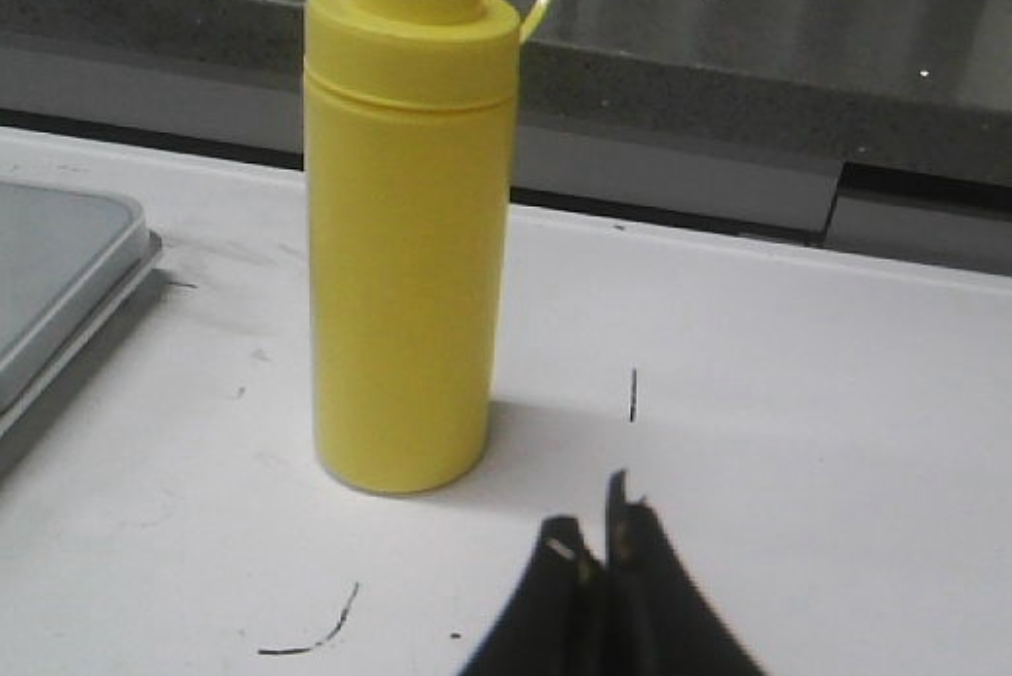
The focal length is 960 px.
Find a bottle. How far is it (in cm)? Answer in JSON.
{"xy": [409, 45], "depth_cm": 25.1}
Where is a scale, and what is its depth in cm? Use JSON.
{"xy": [55, 258], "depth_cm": 36.9}
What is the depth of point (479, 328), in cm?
31.4
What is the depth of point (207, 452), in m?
0.34
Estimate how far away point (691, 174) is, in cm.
53.8
